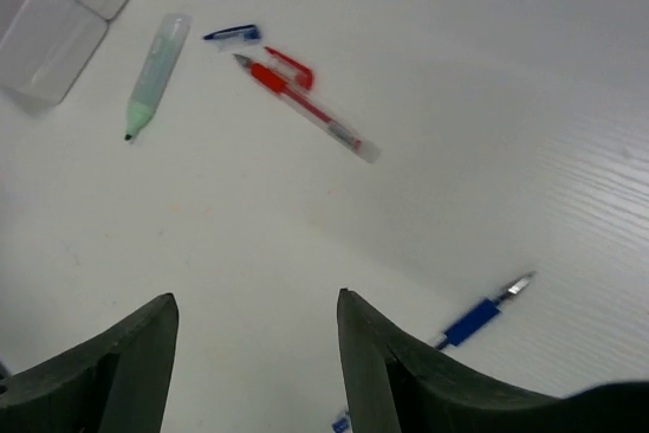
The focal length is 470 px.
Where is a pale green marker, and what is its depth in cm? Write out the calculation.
Pixel: (164, 52)
Edge pixels: (127, 140), (179, 14)
Size in the image = sqrt((179 - 127)^2 + (140 - 14)^2) = 136 px
Real size ≈ 10.5 cm
Depth = focal length * real size / size in the image = 470 * 10.5 / 136 = 36.3 cm
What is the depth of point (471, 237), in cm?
24.5
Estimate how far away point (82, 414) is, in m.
0.076
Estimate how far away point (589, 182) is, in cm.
22.2
